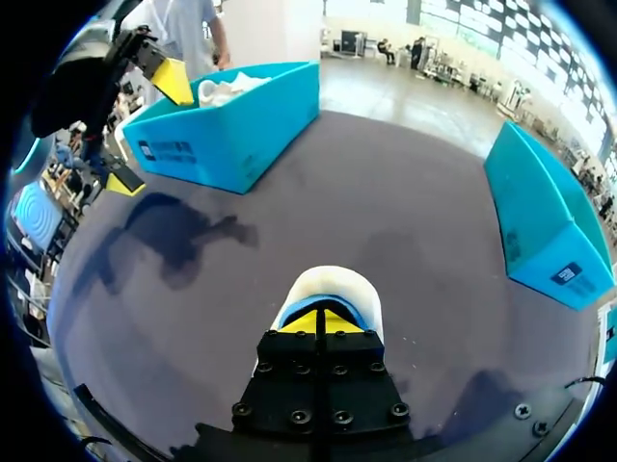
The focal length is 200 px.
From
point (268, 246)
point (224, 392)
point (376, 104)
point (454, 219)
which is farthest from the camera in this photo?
point (376, 104)

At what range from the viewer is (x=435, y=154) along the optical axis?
0.345 metres

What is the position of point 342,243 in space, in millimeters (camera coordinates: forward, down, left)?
(234, 8, -24)

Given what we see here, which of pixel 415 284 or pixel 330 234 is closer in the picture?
pixel 415 284

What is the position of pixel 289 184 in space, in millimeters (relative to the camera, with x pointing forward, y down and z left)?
(288, -77, 47)

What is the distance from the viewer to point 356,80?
314.3 cm

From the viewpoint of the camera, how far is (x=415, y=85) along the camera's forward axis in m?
3.375

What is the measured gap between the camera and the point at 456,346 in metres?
0.163

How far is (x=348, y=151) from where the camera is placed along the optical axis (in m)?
0.334

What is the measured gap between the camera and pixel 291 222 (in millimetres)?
251

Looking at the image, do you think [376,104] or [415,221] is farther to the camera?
[376,104]

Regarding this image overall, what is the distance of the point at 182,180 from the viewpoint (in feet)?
1.008

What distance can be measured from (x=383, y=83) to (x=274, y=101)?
4.360 metres

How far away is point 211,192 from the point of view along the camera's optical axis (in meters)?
0.283

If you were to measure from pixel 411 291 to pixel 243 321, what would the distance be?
181mm

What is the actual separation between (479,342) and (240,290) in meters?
0.285

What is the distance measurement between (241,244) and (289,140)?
0.720 feet

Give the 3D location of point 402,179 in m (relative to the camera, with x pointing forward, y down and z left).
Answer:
(0.297, -0.091, -0.128)

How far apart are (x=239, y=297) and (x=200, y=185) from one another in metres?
0.218

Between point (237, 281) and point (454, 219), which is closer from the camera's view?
point (237, 281)

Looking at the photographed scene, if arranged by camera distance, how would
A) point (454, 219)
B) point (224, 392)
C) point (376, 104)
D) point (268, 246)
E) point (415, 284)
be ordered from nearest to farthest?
1. point (224, 392)
2. point (415, 284)
3. point (268, 246)
4. point (454, 219)
5. point (376, 104)

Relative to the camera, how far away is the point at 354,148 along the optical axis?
0.341m

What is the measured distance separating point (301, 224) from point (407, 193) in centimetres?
16.3
